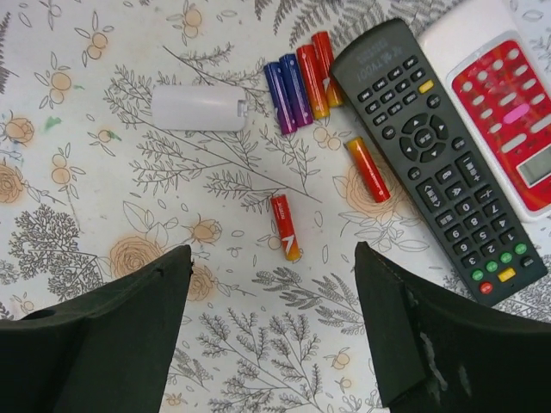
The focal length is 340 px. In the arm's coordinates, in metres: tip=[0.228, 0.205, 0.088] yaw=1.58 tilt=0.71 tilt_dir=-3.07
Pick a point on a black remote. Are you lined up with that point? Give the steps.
Black remote: pixel (385, 77)
Spot straight below the gripper: (280, 222)
Error right in the picture ≈ 0.059 m
Error up in the picture ≈ 0.084 m
Picture right, in the arm's axes = (cos(yaw), sin(yaw)) = (cos(1.58), sin(1.58)) = (-0.009, 1.000)
Picture up, in the arm's axes = (-sin(yaw), cos(yaw)) = (-1.000, -0.009)
Move = error right × picture right + error up × picture up = 0.059 × (-0.009, 1.000) + 0.084 × (-1.000, -0.009) = (-0.085, 0.058) m
Target = tip + move = (0.228, 0.205) + (-0.085, 0.058) = (0.143, 0.263) m
Length of the move = √((-0.085)² + 0.058²) = 0.103 m
Lined up (within 0.02 m)? 0.103 ≥ 0.02, so no
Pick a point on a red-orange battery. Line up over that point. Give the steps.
Red-orange battery: pixel (280, 206)
Spot straight below the gripper: (280, 222)
Error right in the picture ≈ 0.000 m
Error up in the picture ≈ 0.011 m
Picture right, in the arm's axes = (cos(yaw), sin(yaw)) = (cos(1.58), sin(1.58)) = (-0.009, 1.000)
Picture up, in the arm's axes = (-sin(yaw), cos(yaw)) = (-1.000, -0.009)
Move = error right × picture right + error up × picture up = 0.000 × (-0.009, 1.000) + 0.011 × (-1.000, -0.009) = (-0.011, 0.000) m
Target = tip + move = (0.228, 0.205) + (-0.011, 0.000) = (0.217, 0.205) m
Length of the move = √((-0.011)² + 0.000²) = 0.011 m
Lined up before moving (within 0.02 m)? 0.011 < 0.02, so yes
